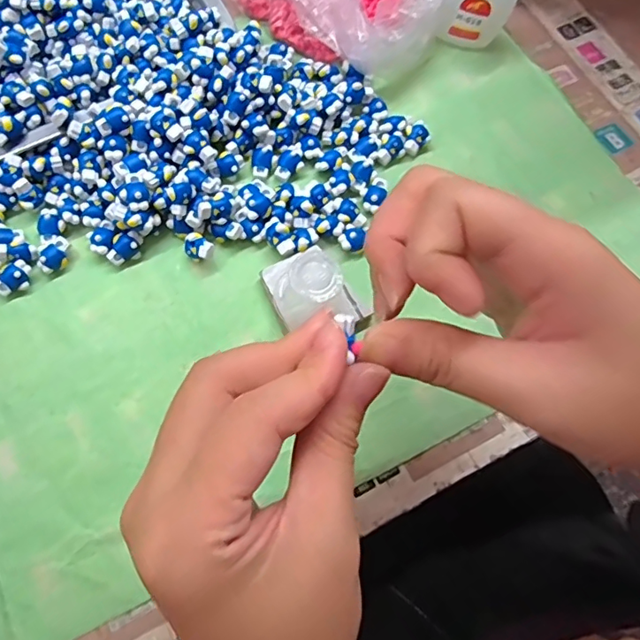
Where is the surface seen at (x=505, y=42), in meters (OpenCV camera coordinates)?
(0.128, -0.196, 0.366)

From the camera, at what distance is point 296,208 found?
0.293 metres

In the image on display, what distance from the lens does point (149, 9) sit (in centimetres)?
29.5

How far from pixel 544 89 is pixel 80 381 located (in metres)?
0.348

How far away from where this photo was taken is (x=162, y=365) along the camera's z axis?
272 mm

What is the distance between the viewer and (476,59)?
0.357 meters

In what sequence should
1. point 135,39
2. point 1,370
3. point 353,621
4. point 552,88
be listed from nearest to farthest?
point 353,621 → point 1,370 → point 135,39 → point 552,88

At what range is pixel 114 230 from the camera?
0.910 ft

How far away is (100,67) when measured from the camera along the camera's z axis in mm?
276

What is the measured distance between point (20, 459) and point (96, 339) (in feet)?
0.231

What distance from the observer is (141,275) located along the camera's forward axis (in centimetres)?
28.2

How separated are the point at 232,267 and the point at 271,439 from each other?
16.7cm

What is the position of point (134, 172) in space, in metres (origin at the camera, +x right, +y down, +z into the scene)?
(-0.104, -0.083, 0.268)

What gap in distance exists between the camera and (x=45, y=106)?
27.4cm

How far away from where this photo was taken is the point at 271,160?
306 mm

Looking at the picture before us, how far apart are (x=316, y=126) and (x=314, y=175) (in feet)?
0.099

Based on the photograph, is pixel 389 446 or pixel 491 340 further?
pixel 389 446

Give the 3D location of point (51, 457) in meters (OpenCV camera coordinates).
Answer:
(-0.138, 0.070, 0.250)

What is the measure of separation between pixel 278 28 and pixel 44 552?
34.2 cm

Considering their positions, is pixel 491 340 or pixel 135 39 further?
pixel 135 39

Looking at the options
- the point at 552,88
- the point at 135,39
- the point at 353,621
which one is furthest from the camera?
the point at 552,88

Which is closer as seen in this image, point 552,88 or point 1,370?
point 1,370

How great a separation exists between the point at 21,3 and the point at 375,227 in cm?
26.7
